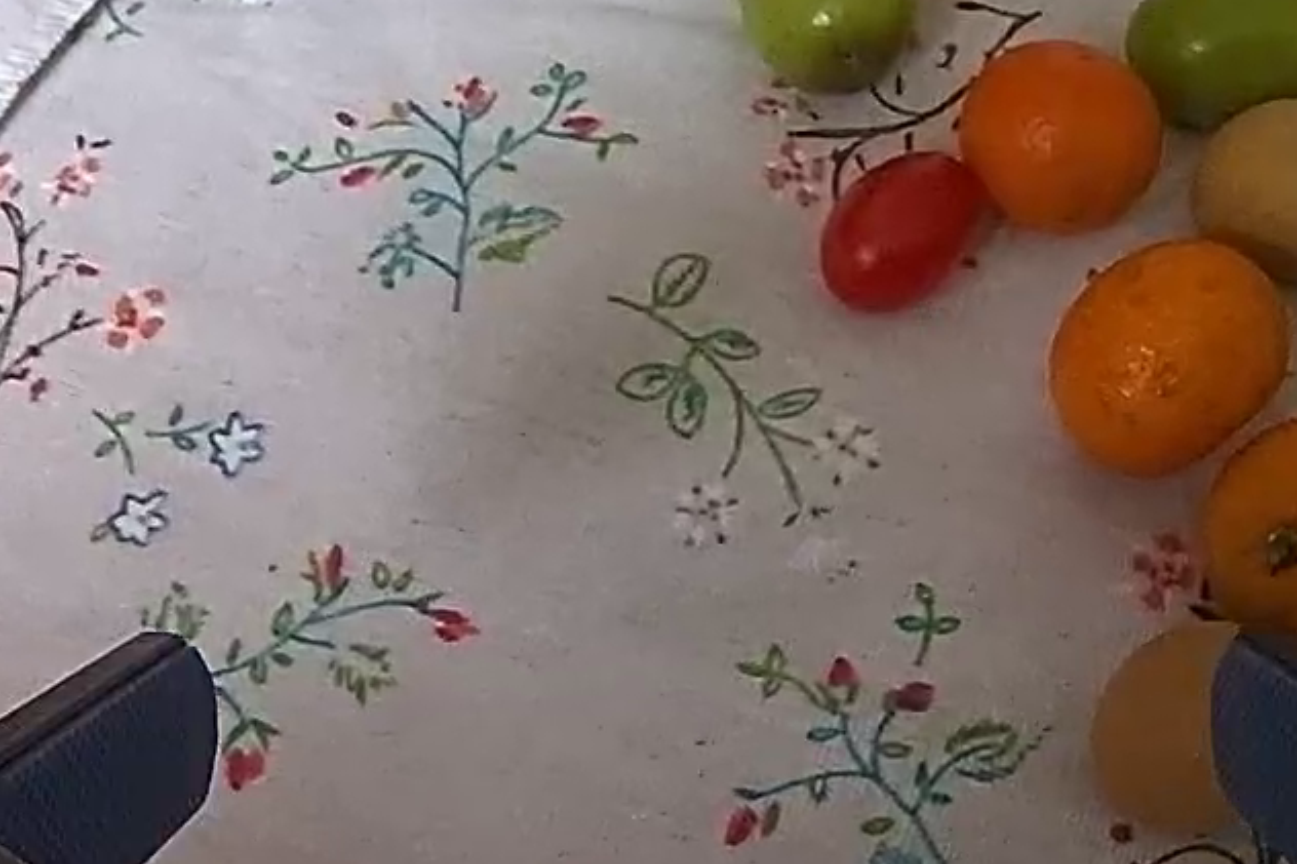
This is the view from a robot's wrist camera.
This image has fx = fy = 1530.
Operator: Is the orange near (1164, 351) too wide for the robot's fingers, which open to 0.9 inches? (Y/N)
Robot: Y
Operator: To get to the yellowish fruit near (1289, 185), what vertical direction in the photo does the orange near (1164, 351) need to move in?
Robot: up
